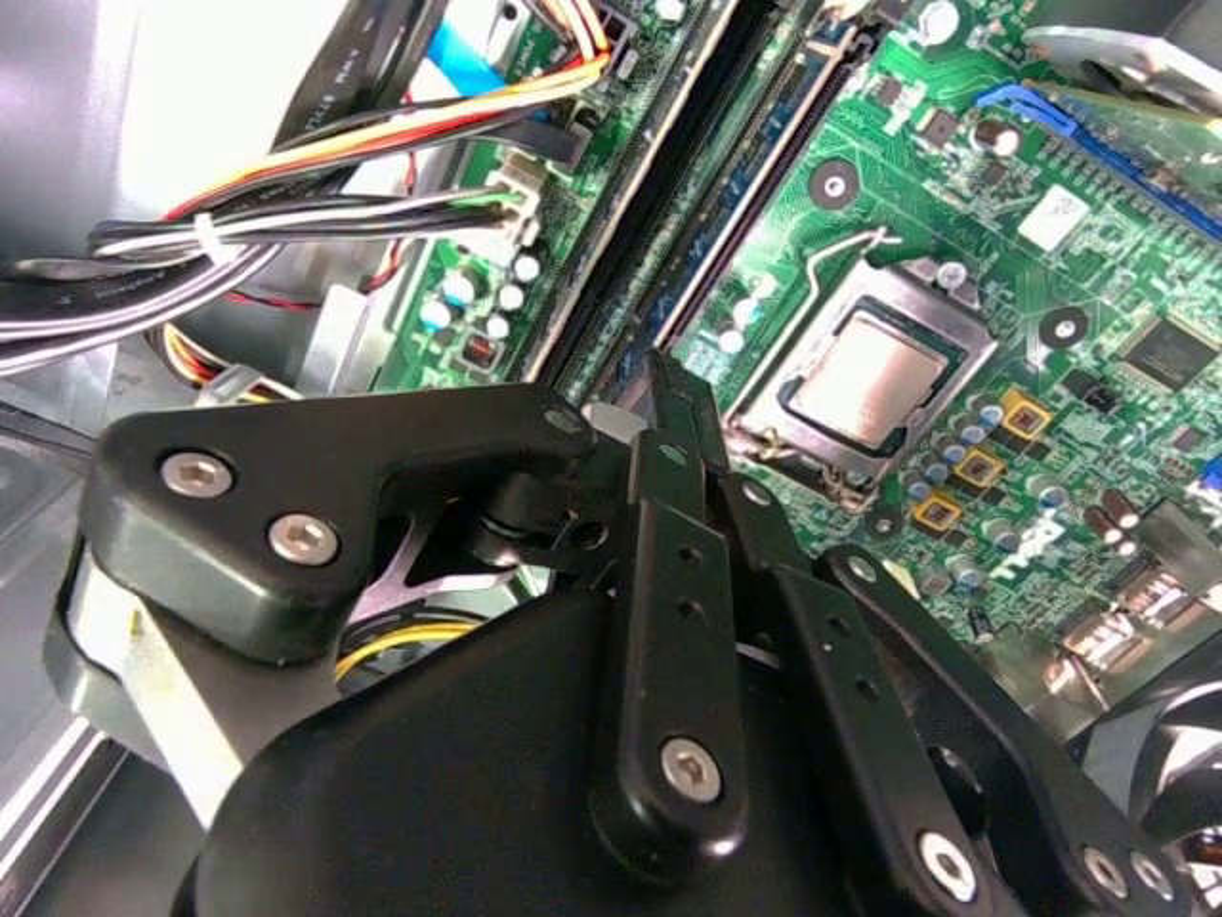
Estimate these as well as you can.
Is the square silver processor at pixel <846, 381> narrower than 100 millimeters or not?
Answer: Yep.
Moving the green circuit board at pixel <1110, 256> toward the square silver processor: is that a move to the left or to the right in this view?
Answer: left
